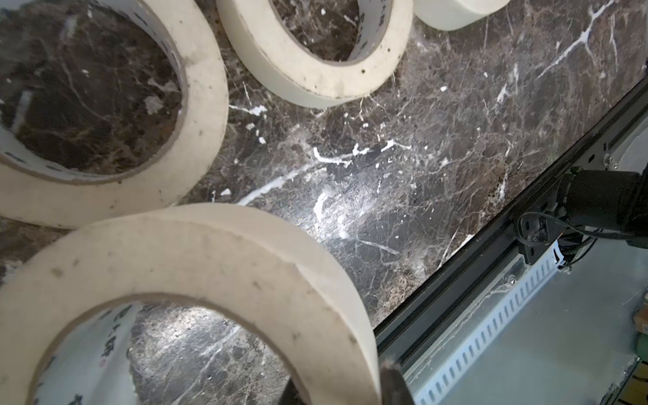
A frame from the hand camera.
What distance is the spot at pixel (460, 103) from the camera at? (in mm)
266
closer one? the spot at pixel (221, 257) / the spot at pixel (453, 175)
spot at pixel (221, 257)
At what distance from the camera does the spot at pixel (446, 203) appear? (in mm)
275
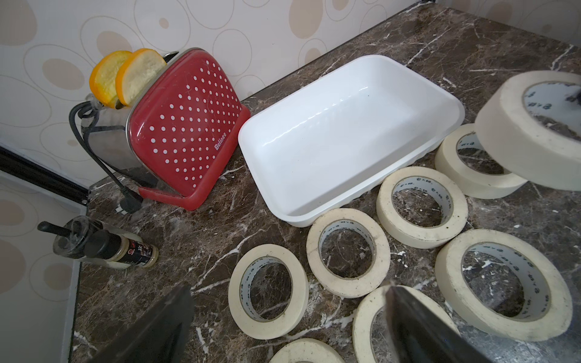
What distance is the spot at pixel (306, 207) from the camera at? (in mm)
373
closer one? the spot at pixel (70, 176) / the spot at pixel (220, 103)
spot at pixel (220, 103)
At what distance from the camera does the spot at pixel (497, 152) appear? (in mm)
206
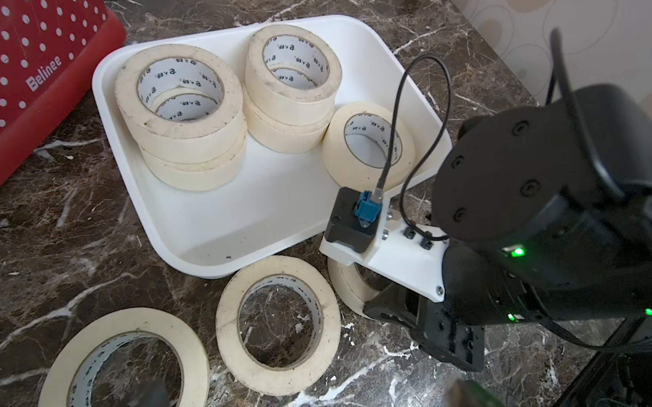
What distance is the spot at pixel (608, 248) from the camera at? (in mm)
115
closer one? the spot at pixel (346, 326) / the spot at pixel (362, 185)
spot at pixel (346, 326)
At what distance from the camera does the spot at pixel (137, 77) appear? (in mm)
283
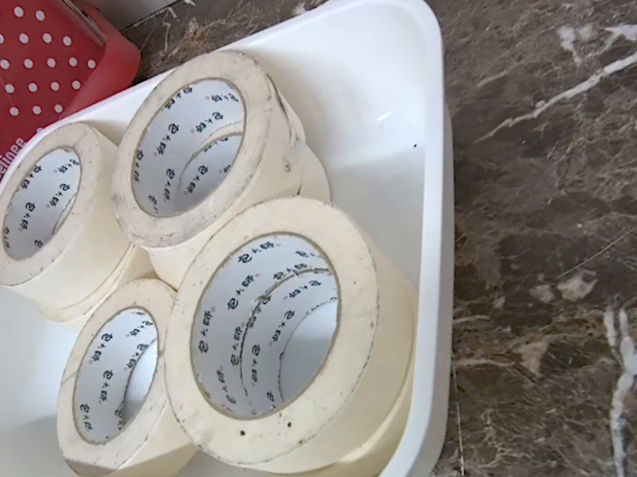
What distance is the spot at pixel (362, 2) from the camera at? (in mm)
294
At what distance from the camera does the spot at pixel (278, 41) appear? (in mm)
322
